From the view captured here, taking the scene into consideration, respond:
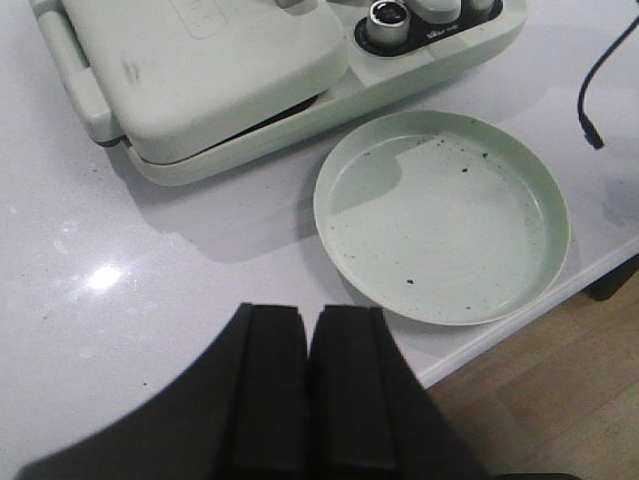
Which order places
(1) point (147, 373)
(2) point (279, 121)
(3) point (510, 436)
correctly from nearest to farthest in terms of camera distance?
(1) point (147, 373), (2) point (279, 121), (3) point (510, 436)

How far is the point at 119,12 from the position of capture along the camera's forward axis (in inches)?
14.87

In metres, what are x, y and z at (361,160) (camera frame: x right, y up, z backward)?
(0.033, 0.063, -0.432)

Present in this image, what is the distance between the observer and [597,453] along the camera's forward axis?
1.090m

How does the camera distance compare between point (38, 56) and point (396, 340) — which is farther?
point (38, 56)

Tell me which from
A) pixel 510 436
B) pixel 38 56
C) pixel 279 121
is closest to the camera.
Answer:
pixel 279 121

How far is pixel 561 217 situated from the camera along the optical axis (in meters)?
0.398

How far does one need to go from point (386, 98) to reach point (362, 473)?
38.7 cm

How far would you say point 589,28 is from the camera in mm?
521

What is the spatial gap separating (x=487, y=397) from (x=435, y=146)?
83.7cm

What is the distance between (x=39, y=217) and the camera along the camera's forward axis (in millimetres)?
411

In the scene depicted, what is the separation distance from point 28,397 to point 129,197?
6.12 inches

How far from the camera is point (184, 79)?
0.352 metres

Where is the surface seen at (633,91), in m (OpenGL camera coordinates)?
(0.275, 0.130, -0.482)

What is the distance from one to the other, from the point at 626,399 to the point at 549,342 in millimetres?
176

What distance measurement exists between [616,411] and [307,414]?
1249 millimetres

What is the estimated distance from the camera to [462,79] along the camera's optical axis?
0.487m

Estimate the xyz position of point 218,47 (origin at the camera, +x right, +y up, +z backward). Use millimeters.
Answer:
(-67, 129, -361)

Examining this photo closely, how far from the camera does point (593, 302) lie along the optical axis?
1249mm

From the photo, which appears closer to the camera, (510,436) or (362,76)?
(362,76)

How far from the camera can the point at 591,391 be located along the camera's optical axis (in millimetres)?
1150

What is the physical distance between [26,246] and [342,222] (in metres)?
0.232

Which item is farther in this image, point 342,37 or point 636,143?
point 636,143
